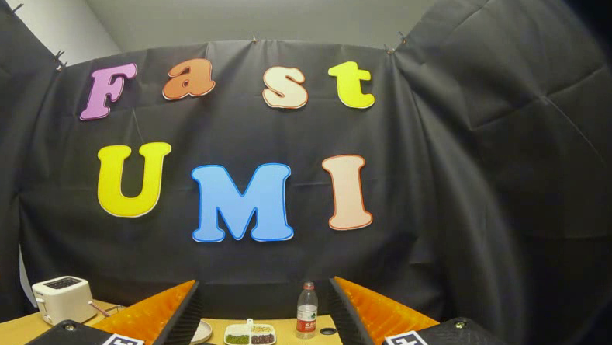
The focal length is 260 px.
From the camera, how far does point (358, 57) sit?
112.8 centimetres

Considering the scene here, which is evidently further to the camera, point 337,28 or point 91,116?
point 337,28

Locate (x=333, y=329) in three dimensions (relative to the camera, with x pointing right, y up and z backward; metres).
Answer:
(0.117, -0.568, -0.660)

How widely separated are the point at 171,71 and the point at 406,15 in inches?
100.76

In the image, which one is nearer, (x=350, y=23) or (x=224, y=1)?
(x=224, y=1)

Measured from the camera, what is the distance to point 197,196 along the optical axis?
80.2cm

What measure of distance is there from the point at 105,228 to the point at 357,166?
0.99 m

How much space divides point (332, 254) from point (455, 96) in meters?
0.80

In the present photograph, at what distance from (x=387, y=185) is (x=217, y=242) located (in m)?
0.67

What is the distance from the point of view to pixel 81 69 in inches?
31.95

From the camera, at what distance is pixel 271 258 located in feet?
2.63

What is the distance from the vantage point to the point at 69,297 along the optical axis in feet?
1.27

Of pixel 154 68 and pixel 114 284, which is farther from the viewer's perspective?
pixel 154 68

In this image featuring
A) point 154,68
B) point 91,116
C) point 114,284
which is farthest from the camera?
point 154,68

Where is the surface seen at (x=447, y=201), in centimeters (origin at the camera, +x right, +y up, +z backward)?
(51.9, -11.1, -79.8)

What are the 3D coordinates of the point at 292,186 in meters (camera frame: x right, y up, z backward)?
(-0.048, -0.054, -0.873)

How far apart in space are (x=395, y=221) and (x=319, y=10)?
247.6 centimetres

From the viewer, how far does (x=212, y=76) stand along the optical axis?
0.95 meters

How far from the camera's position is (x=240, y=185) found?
2.761 ft

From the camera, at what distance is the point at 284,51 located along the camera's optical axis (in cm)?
106.9

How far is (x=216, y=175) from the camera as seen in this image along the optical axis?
83.0 cm

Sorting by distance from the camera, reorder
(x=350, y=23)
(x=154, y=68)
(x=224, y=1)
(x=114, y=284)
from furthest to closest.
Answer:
(x=350, y=23)
(x=224, y=1)
(x=154, y=68)
(x=114, y=284)

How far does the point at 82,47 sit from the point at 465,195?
11.089ft
